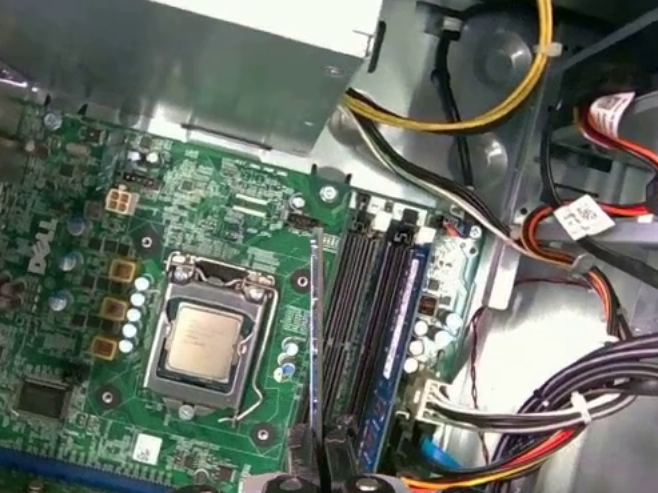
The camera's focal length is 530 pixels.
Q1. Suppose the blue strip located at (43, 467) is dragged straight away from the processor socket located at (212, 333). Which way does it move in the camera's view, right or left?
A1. left

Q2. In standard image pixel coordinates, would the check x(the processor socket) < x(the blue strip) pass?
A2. no

